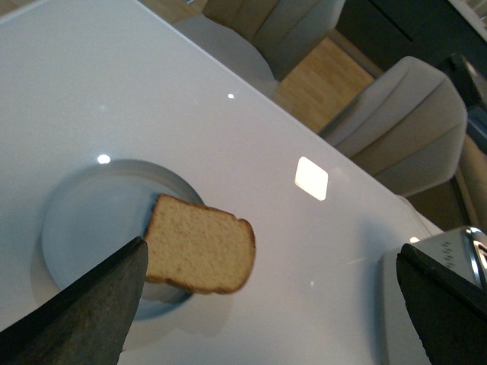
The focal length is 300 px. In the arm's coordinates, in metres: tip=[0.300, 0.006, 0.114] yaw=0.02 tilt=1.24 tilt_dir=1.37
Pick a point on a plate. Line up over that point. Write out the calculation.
Plate: at (91, 220)
Going straight down, the gripper lands at: (86, 358)
Error right in the picture ≈ -0.038 m
Error up in the picture ≈ 0.136 m
Picture right, in the arm's axes = (cos(yaw), sin(yaw)) = (cos(0.02), sin(0.02)) = (1.000, 0.020)
Picture up, in the arm's axes = (-sin(yaw), cos(yaw)) = (-0.020, 1.000)
Move = error right × picture right + error up × picture up = -0.038 × (1.000, 0.020) + 0.136 × (-0.020, 1.000) = (-0.041, 0.135) m
Target = tip + move = (0.300, 0.006) + (-0.041, 0.135) = (0.259, 0.141) m
Length of the move = √((-0.041)² + 0.135²) = 0.141 m
Lined up to begin with (within 0.02 m)? 0.141 ≥ 0.02, so no
